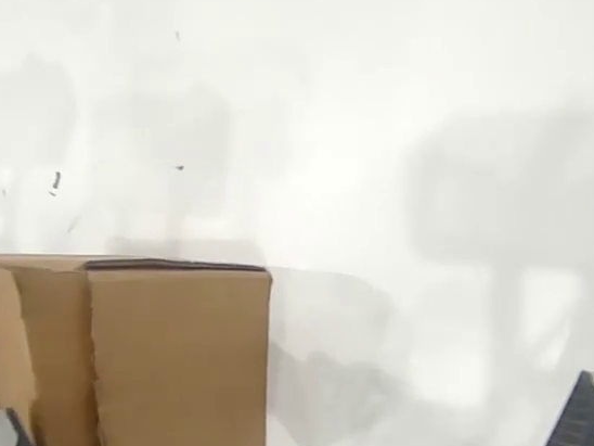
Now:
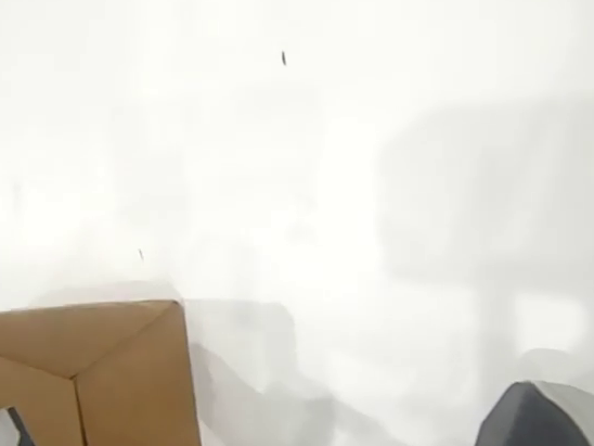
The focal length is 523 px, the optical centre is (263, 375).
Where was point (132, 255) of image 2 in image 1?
[170, 38]
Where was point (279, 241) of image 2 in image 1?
[311, 15]
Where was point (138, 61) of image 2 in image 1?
out of view
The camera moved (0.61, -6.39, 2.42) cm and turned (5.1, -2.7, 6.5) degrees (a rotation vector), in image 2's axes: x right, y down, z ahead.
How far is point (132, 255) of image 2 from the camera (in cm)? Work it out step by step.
In image 1: (170, 38)
Lens distortion: too large to triangulate
Estimated depth ≈ 18.2 cm
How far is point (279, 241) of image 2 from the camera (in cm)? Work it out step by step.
In image 1: (311, 15)
Lens distortion: too large to triangulate
Estimated depth ≈ 15.0 cm
